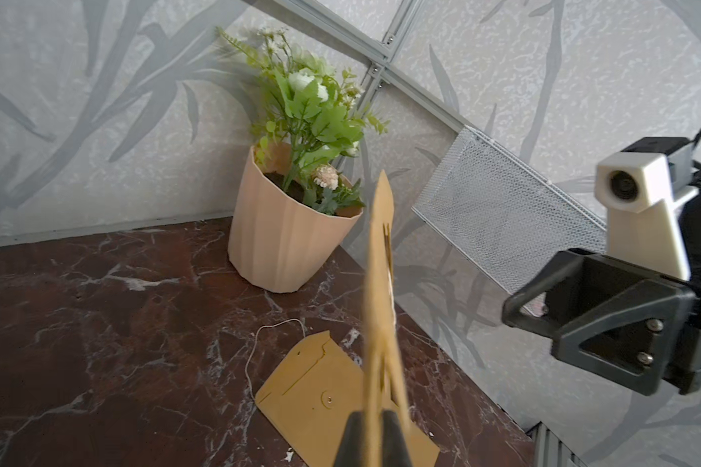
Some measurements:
How far ahead of the fingertips is the flower pot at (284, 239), measured along the gripper's pointing direction (mm)? A rough figure will do. -> 385
Does the flower pot appear on the left or right relative to the tool tip? -> left
